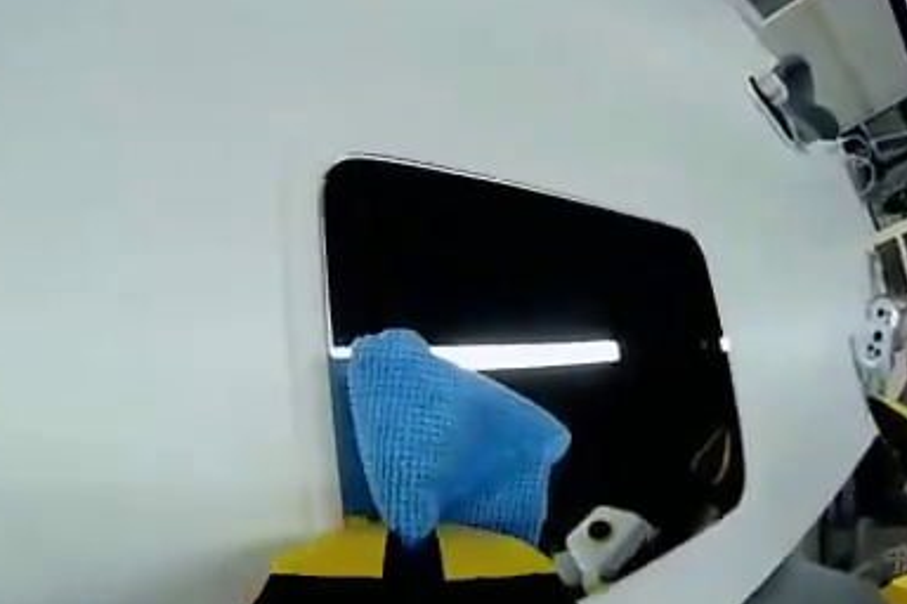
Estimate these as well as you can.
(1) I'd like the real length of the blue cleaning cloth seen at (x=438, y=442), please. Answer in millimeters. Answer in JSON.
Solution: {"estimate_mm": 69}
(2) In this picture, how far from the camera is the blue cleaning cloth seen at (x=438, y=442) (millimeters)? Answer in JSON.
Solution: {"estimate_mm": 119}
